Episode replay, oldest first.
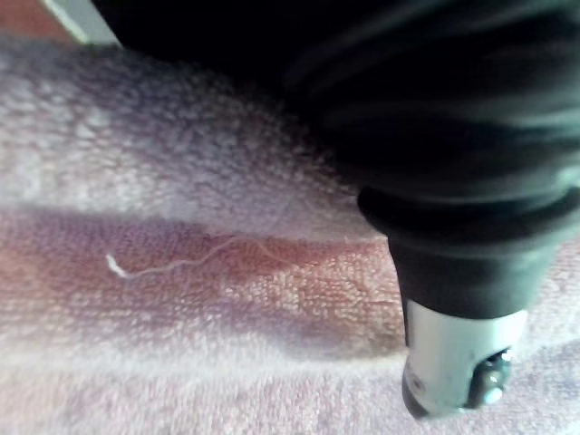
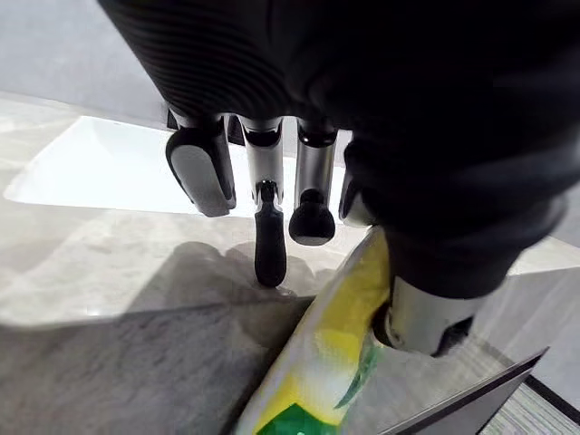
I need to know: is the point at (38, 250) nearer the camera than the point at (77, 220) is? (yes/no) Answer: Yes.
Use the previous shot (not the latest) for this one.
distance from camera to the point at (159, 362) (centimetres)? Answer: 10.3 cm.
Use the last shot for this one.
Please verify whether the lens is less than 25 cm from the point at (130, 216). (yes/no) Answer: Yes.
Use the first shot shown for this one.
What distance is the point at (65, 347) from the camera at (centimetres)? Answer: 10.1 cm.
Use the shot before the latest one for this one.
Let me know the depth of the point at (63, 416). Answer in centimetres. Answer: 10.5 cm.
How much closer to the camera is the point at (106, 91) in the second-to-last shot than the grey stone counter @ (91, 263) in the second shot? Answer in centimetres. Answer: 3.1 cm.
